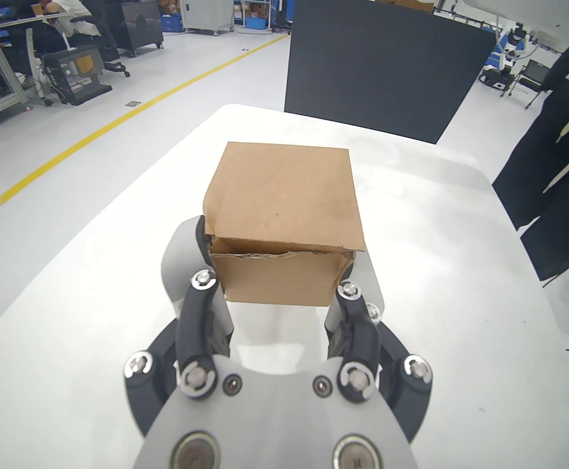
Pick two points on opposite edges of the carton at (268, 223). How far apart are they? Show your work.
Actual size ~ 7.5 cm
Edge pixels: (205, 220), (362, 228)
Size in pixels = sqrt((362 - 205)**2 + (228 - 220)**2) = 157 px
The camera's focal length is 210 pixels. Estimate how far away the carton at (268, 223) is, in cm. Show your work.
Depth = focal length * actual size / size in pixels = 210 * 7.5 / 157 = 10.0 cm
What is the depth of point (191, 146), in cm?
38.8
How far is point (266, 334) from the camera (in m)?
0.202
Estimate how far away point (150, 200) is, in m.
0.299
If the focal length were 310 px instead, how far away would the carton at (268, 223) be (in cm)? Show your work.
Depth = focal length * actual size / size in pixels = 310 * 7.5 / 157 = 14.8 cm
